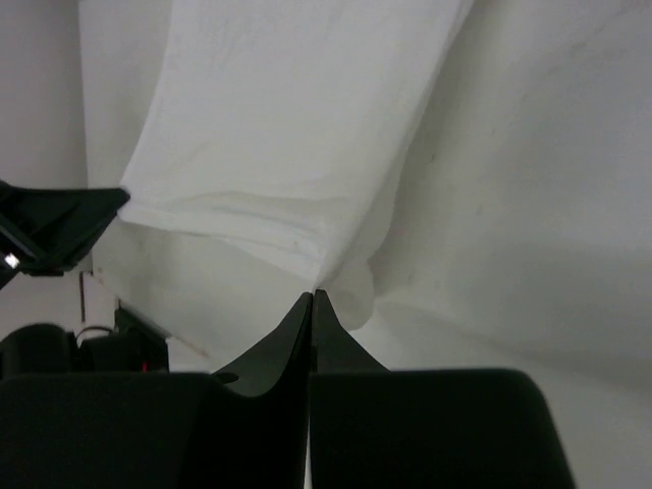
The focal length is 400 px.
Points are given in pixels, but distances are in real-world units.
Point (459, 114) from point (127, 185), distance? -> About 12.3 in.
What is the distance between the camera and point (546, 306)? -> About 6.1 in.
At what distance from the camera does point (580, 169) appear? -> About 5.6 in.
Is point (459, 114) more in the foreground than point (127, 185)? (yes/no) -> Yes.
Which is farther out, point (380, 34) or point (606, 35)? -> Point (380, 34).
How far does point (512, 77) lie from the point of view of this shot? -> About 6.2 in.
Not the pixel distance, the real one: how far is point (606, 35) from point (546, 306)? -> About 3.8 in.
